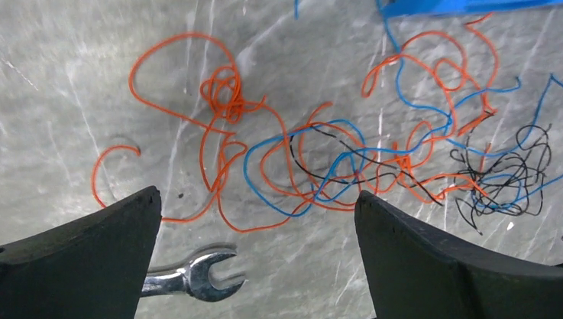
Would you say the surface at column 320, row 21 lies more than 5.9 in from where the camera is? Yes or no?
Yes.
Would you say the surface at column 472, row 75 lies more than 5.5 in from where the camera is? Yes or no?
Yes.
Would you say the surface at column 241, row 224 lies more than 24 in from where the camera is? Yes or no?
No.
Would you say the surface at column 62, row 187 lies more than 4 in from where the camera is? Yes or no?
Yes.
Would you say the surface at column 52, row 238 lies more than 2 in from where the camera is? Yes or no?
Yes.
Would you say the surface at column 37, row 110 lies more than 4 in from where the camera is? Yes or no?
Yes.
